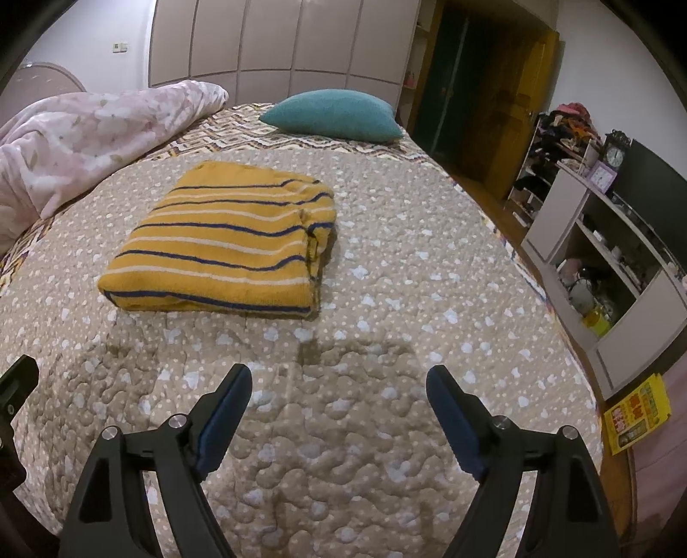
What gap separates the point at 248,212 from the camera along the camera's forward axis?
24.0 cm

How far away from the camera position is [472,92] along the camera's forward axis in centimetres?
211.2

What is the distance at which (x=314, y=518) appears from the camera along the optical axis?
0.396 ft

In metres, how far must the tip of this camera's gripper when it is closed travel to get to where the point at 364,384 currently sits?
0.069

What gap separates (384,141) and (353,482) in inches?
33.98

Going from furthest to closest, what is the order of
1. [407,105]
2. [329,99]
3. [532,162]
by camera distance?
[407,105]
[532,162]
[329,99]

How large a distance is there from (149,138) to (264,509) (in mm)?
882

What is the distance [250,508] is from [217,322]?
15.1 centimetres

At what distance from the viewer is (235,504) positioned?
0.117m

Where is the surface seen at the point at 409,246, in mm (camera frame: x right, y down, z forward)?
(89, -63, 323)

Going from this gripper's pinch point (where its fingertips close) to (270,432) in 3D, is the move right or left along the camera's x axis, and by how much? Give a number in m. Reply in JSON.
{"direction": "left", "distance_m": 0.046}

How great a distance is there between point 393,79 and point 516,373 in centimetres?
222.5

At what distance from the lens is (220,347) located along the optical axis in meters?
0.193

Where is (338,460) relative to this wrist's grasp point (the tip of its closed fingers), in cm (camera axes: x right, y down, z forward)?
(-0.1, 7.0, 1.8)

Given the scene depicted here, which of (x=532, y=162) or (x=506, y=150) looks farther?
(x=506, y=150)

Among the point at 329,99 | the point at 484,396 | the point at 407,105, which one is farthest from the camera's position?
the point at 407,105

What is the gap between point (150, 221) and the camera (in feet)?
0.709

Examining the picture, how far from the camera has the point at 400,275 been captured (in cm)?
28.3

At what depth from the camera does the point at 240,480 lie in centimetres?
12.9

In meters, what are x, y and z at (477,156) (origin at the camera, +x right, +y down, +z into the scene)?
(1.567, -1.577, 2.376)

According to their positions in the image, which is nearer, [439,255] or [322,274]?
[322,274]

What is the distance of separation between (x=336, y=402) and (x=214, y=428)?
11.6cm

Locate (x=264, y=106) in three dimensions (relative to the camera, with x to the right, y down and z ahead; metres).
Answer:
(-0.373, -0.949, 1.039)

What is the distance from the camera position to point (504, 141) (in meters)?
1.911

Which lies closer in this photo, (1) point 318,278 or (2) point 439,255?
(1) point 318,278

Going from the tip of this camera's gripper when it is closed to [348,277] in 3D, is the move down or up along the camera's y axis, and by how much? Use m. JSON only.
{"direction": "up", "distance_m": 0.055}

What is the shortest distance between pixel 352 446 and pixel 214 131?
980 millimetres
